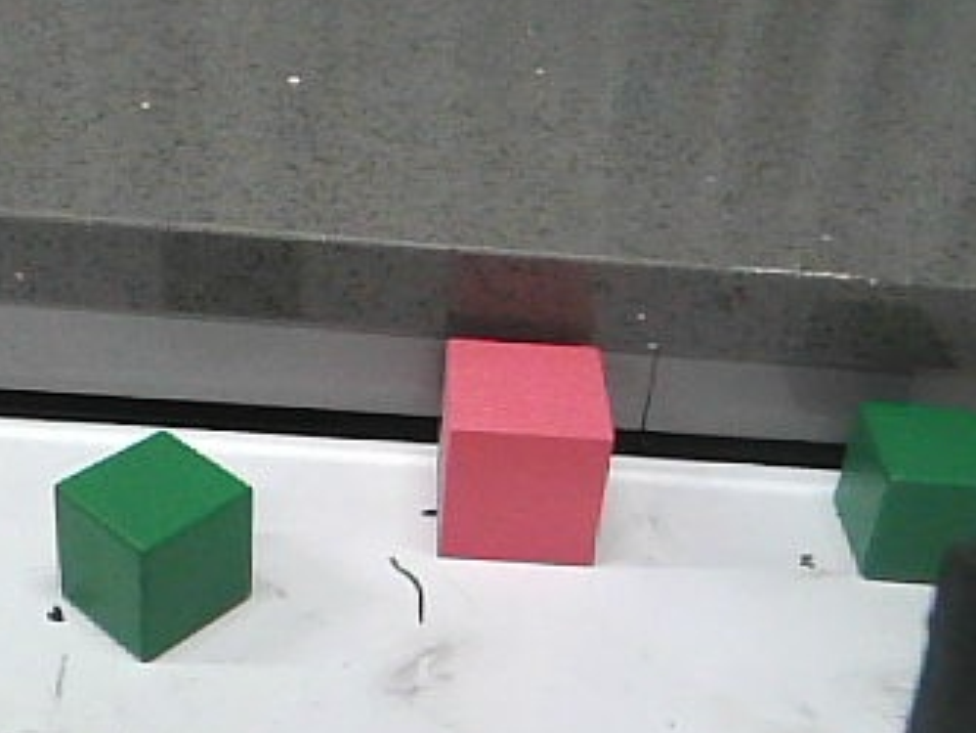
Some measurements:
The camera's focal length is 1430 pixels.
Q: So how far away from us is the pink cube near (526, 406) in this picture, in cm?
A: From where the picture was taken, the pink cube near (526, 406) is about 52.0cm away.
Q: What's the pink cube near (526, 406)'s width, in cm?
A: The real-world width of the pink cube near (526, 406) is close to 5.9cm.
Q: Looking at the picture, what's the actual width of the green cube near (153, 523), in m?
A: The real-world width of the green cube near (153, 523) is close to 0.074m.
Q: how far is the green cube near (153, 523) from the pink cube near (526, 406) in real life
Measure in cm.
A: The distance separating the pink cube near (526, 406) and the green cube near (153, 523) is roughly 13.9cm.
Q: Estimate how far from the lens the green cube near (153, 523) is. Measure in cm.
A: In this image, the depth of the green cube near (153, 523) is roughly 46.6cm.
